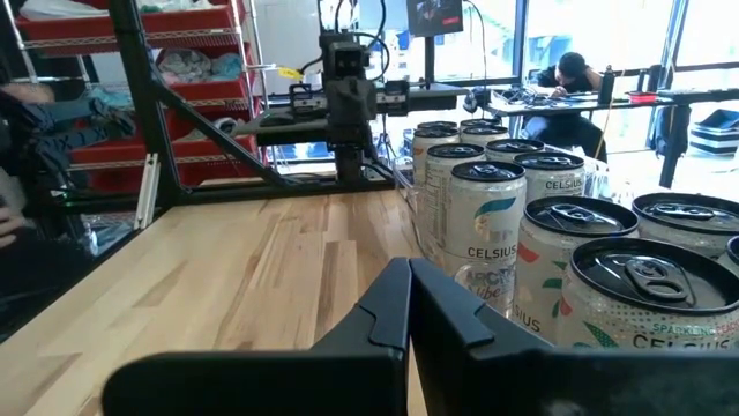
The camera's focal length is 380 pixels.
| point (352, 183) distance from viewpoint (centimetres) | 76 |
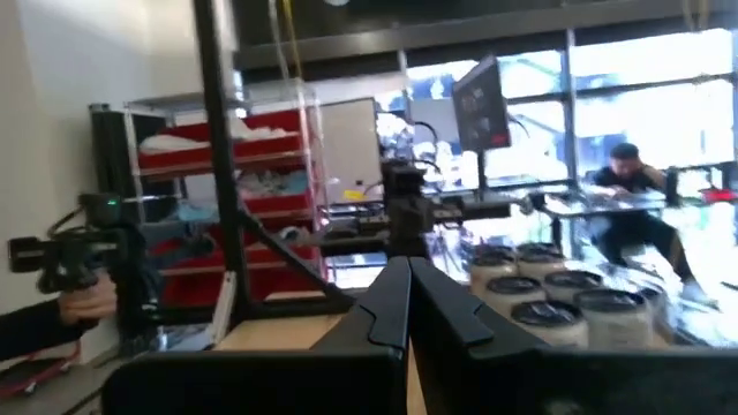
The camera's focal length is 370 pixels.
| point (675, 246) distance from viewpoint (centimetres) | 275 |
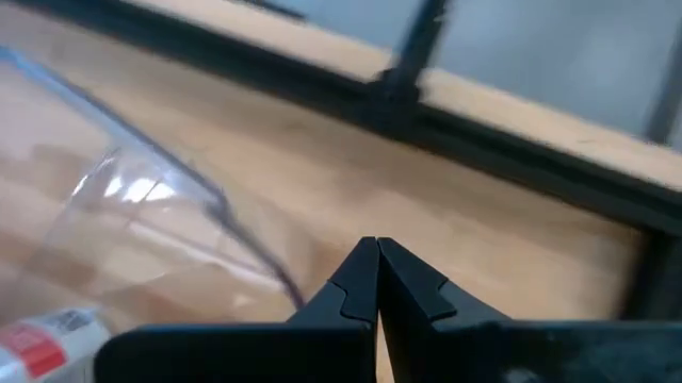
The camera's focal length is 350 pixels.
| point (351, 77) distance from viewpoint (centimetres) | 18 |
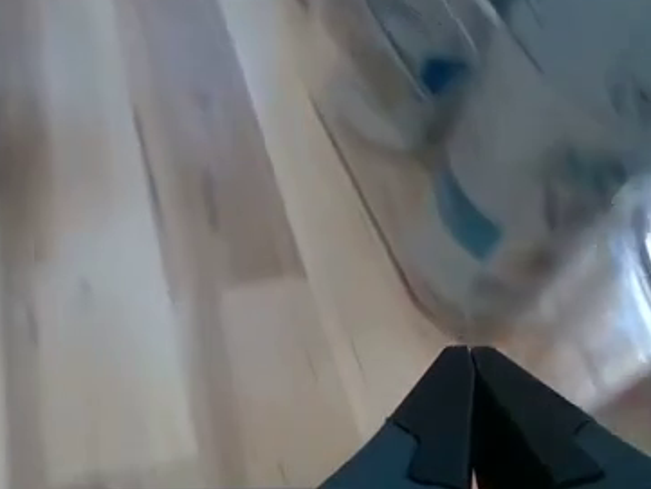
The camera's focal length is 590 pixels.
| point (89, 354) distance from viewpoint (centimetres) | 17 |
